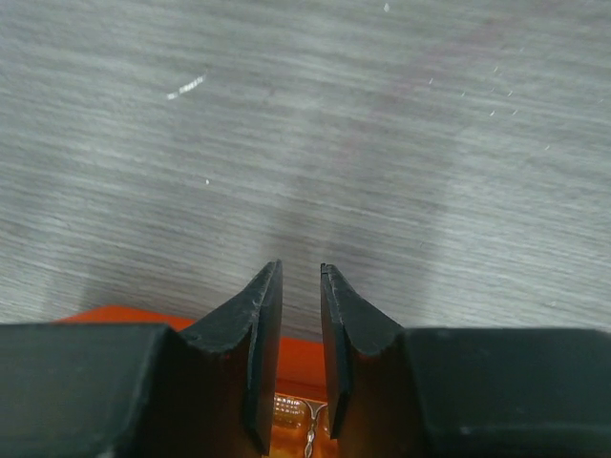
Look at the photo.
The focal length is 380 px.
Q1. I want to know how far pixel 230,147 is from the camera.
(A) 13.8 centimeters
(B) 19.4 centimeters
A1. B

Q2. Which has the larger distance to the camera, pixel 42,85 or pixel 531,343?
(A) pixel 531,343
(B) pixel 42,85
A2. B

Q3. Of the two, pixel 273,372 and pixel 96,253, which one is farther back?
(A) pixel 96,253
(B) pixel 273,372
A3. A

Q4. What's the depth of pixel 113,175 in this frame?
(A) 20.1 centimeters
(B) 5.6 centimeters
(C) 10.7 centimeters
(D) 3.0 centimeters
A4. A

